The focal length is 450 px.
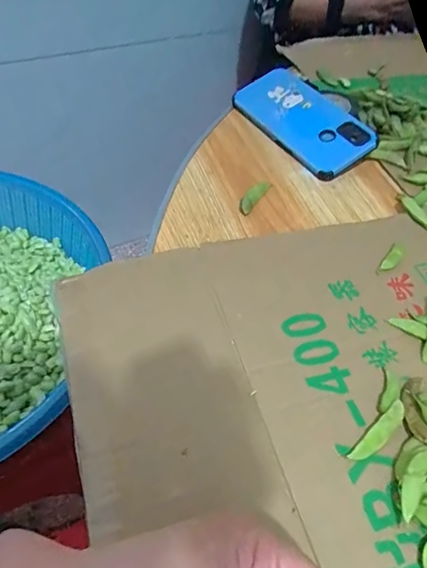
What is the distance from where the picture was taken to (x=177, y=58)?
95.8cm

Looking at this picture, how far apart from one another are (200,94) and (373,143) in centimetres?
77.4

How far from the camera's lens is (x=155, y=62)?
0.923m

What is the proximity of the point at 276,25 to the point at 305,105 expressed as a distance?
1.344 feet

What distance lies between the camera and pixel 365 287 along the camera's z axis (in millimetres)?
371

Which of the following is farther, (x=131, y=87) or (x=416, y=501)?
(x=131, y=87)

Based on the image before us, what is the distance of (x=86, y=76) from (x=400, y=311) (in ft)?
2.291

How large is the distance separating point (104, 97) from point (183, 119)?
30.6 centimetres

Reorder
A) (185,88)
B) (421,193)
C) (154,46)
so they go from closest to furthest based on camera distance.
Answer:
1. (421,193)
2. (154,46)
3. (185,88)

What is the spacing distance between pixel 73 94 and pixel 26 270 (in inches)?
16.01

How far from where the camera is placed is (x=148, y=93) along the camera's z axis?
99.6 centimetres

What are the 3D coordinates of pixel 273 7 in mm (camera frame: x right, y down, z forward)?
(105, -483, 783)

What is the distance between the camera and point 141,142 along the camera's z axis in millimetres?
1104

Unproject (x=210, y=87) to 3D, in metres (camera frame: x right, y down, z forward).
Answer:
(-0.007, -0.489, 1.114)

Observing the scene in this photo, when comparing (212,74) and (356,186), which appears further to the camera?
(212,74)

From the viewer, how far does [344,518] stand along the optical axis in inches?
14.91

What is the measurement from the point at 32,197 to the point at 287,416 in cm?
43.6

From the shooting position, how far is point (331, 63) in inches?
23.78

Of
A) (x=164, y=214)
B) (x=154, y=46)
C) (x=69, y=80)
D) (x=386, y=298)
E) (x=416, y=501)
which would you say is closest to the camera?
(x=416, y=501)

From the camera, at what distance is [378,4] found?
2.375 feet

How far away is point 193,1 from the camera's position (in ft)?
2.754

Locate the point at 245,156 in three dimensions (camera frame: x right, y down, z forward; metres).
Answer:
(0.034, -0.134, 0.470)

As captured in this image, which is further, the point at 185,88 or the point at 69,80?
the point at 185,88
